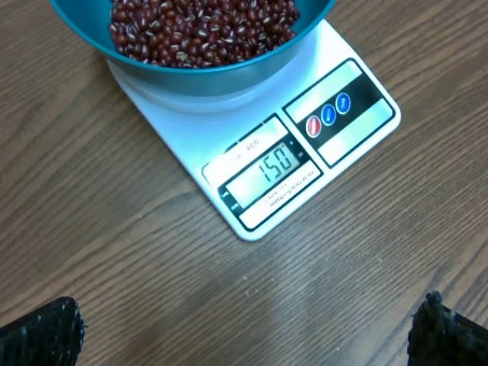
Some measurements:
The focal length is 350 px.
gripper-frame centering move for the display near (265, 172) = 1 cm to the right, 2 cm down
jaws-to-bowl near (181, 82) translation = 4 cm to the left, 4 cm up, 12 cm forward
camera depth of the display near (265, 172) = 24 cm
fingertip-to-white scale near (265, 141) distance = 17 cm
